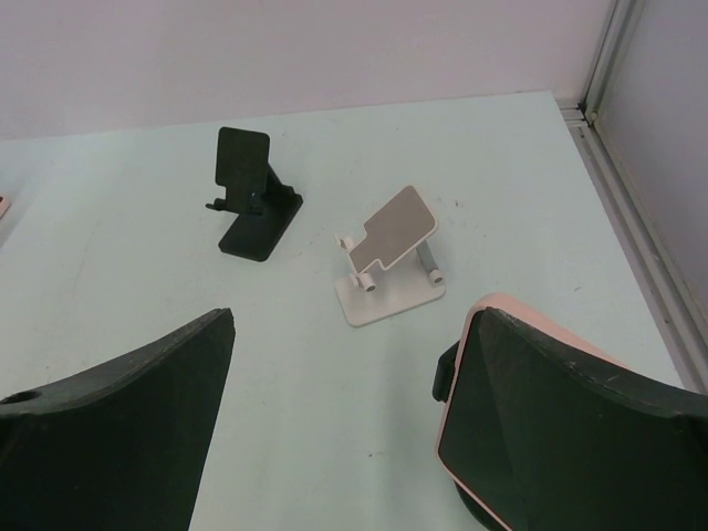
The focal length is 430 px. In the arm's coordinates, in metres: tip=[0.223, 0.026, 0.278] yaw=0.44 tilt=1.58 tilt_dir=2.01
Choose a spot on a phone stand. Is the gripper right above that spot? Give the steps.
Phone stand: at (259, 201)
Going straight down, the gripper lands at: (401, 496)
Error right in the picture ≈ -0.141 m
Error up in the picture ≈ 0.297 m
Picture right, in the arm's axes = (cos(yaw), sin(yaw)) = (cos(0.44), sin(0.44)) = (0.905, 0.426)
Picture up, in the arm's axes = (-sin(yaw), cos(yaw)) = (-0.426, 0.905)
Move = error right × picture right + error up × picture up = -0.141 × (0.905, 0.426) + 0.297 × (-0.426, 0.905) = (-0.254, 0.209) m
Target = tip + move = (0.223, 0.026) + (-0.254, 0.209) = (-0.031, 0.235) m
Distance to move = √((-0.254)² + 0.209²) = 0.329 m
Lined up (within 0.02 m)? 0.329 ≥ 0.02, so no
